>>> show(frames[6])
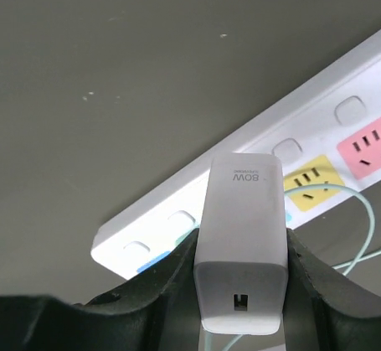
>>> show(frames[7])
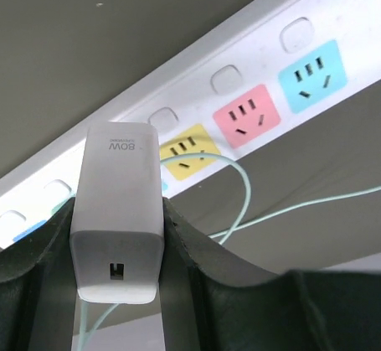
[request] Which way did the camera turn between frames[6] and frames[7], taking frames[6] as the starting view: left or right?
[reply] right
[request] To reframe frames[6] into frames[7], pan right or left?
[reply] right
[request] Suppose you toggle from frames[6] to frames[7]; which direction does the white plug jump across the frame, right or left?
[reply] left
